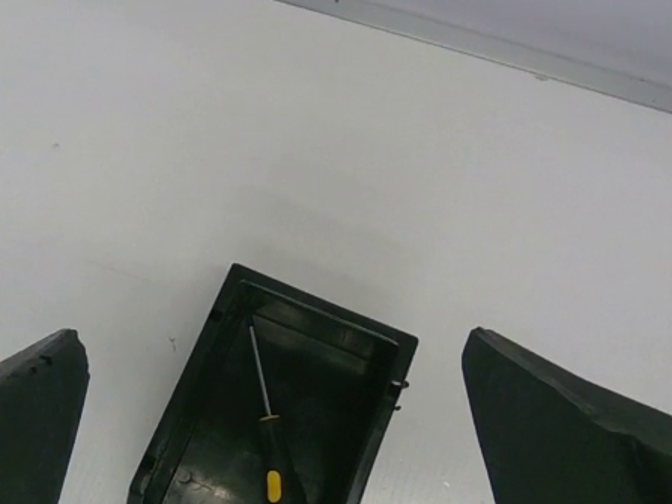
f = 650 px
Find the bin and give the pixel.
column 181, row 402
